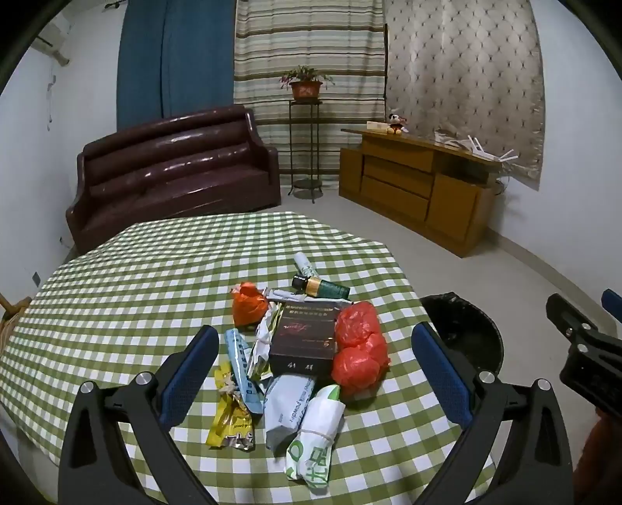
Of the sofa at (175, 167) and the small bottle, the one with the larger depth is the sofa.
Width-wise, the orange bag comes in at 3.6 centimetres.
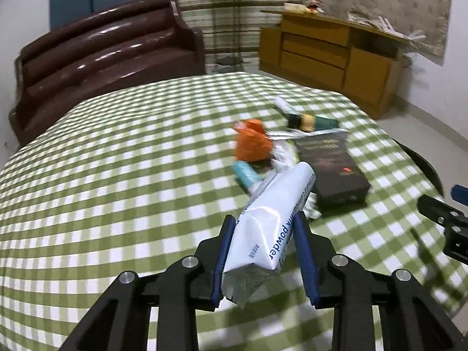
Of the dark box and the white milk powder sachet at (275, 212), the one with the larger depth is the dark box.
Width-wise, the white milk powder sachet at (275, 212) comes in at 2.6 centimetres.
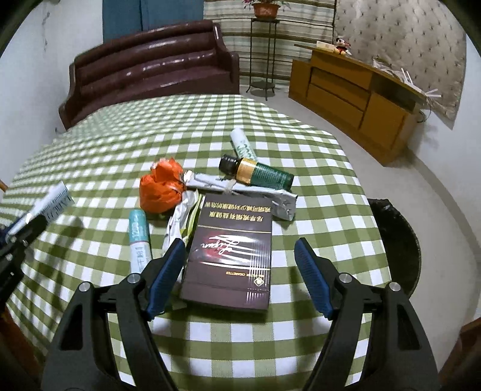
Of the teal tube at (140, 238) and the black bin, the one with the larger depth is the black bin.
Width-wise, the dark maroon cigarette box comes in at 4.8 centimetres.
